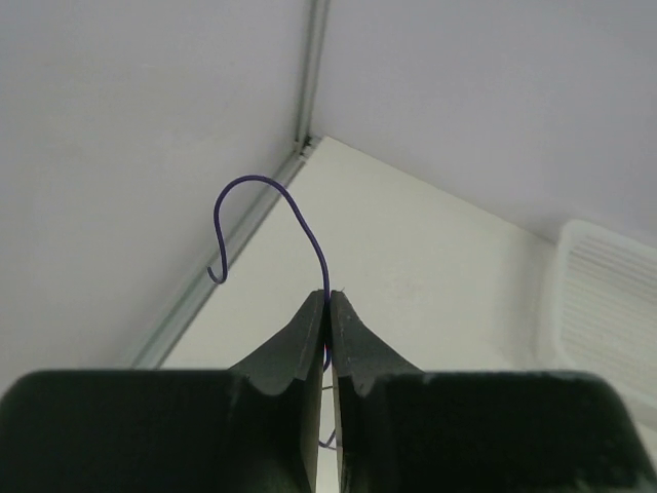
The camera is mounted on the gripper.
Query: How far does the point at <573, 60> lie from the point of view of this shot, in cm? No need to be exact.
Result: 50 centimeters
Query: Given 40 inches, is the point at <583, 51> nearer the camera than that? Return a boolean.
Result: true
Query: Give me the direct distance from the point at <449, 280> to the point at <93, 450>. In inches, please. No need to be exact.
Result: 27 inches
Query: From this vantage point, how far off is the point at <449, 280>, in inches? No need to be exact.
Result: 27 inches
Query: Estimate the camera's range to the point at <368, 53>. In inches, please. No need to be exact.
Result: 24 inches
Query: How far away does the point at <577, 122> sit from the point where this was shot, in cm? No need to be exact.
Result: 56 centimeters
